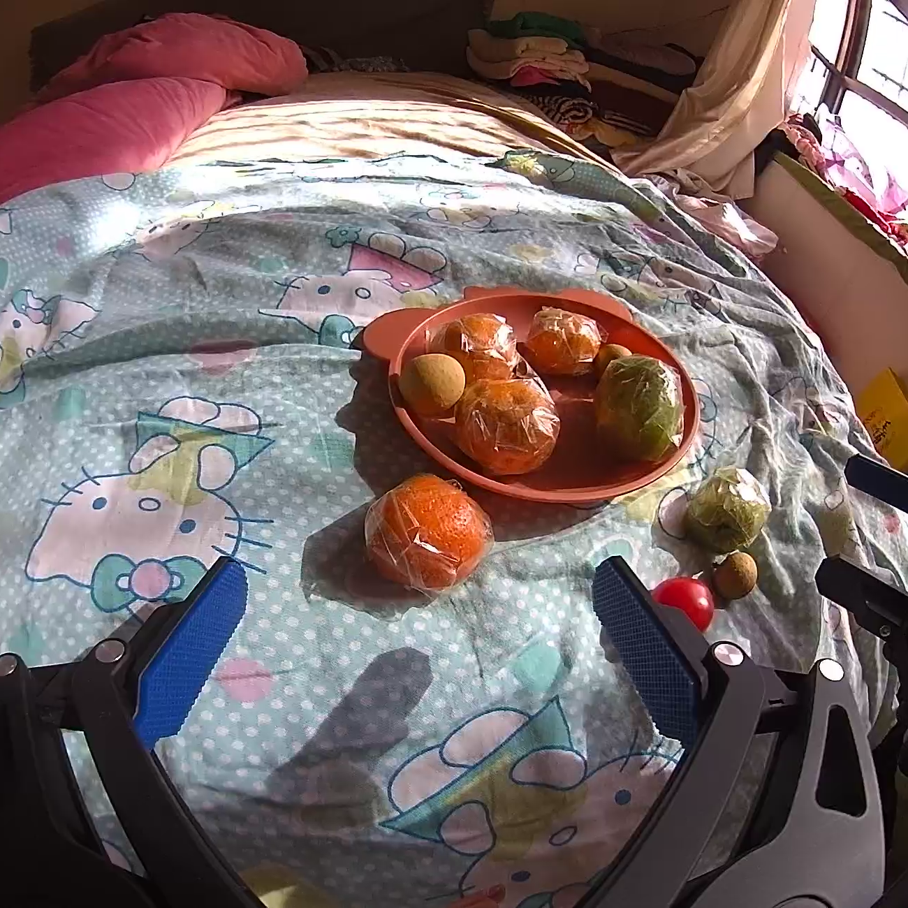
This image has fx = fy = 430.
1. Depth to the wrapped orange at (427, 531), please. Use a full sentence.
The wrapped orange at (427, 531) lies at roughly 129 mm from the camera.
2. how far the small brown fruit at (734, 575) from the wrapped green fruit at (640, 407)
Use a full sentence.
Taking depth into account, the small brown fruit at (734, 575) and the wrapped green fruit at (640, 407) are 93 mm apart.
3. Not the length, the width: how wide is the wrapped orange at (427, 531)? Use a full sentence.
The width across the wrapped orange at (427, 531) works out to 38 mm.
